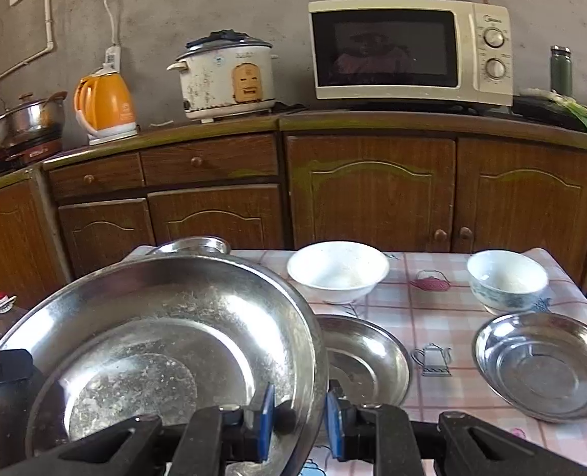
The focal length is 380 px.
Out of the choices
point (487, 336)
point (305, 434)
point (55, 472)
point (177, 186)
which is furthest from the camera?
point (177, 186)

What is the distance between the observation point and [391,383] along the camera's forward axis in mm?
380

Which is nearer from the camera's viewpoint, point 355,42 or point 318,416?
point 318,416

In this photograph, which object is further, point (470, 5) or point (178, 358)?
point (470, 5)

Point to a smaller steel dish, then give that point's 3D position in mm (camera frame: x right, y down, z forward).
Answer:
[369,361], at (91, 145, 428)

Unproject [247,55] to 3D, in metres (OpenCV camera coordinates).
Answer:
(-0.122, -0.503, 0.955)

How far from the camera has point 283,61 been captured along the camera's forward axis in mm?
1223

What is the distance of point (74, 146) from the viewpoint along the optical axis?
1270 mm

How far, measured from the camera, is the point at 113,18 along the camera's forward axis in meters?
1.265

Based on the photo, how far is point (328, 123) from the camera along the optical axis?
798 mm

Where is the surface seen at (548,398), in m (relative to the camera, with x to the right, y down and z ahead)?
(0.291, 0.169, 0.331)

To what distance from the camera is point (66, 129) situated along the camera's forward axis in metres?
1.268

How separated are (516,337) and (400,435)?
44.8cm

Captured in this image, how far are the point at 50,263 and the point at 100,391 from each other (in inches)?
45.60

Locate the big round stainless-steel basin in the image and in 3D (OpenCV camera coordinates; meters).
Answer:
[170, 349], at (-0.065, 0.057, 0.186)

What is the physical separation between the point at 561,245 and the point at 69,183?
135.0 cm

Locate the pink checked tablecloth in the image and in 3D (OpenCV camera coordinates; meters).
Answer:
(558, 437), at (0.275, 0.192, 0.280)

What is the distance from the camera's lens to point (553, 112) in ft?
2.310

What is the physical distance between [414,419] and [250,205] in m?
0.676

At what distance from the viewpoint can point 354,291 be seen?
0.518m
